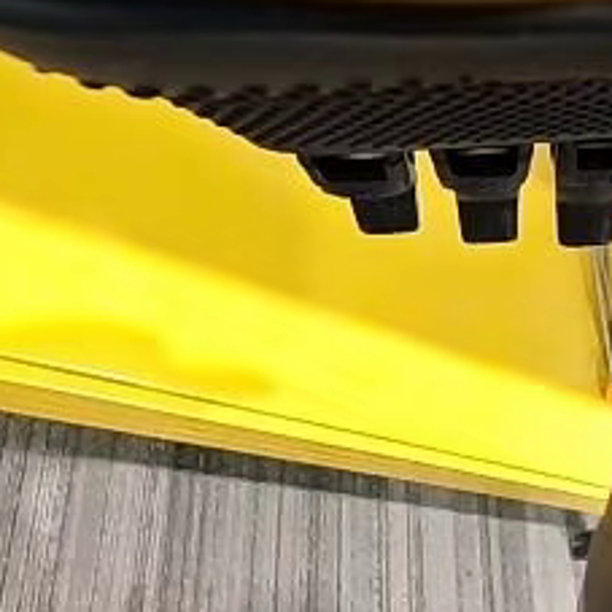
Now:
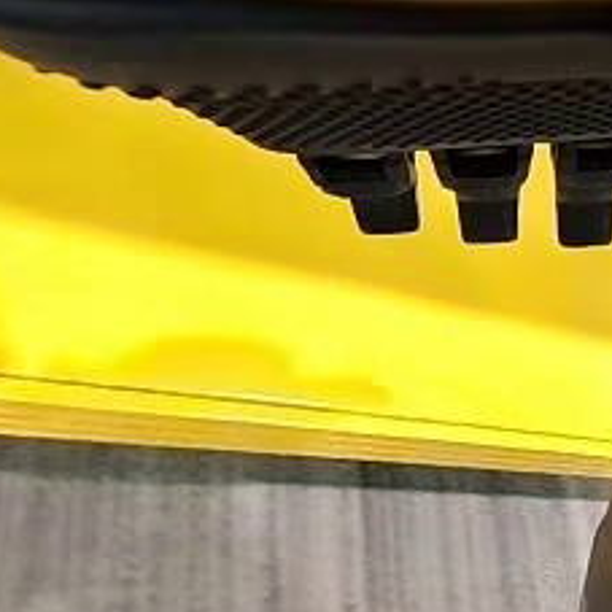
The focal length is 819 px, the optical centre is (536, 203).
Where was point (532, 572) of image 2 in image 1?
[337, 569]
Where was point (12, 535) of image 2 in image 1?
out of view
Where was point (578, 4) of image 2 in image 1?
on the gripper
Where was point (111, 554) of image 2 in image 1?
out of view
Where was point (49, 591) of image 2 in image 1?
out of view
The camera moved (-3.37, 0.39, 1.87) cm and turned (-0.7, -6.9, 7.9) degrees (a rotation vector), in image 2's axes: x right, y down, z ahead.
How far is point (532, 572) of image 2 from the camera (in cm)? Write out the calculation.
Match in image 1: (337, 569)
Lens distortion: small
With the camera's turn undone = (337, 569) rotated by (0.7, 6.9, -7.9) degrees = (489, 567)
Disparity in x = 489 - 532 = -43 px
Pixels from centre = 489 - 536 = -47 px
Depth = (focal length · move right - pixels from centre · move ahead) / disparity = (819 · (-3.37) - (-47) · 1.87) / (-43) = (-2760.03 - (-87.89)) / (-43) = -2672.14 / (-43) = 62.1 cm
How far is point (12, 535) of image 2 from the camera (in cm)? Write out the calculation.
Match in image 1: out of view, so can't triangulate
Depth ≈ 42.8 cm
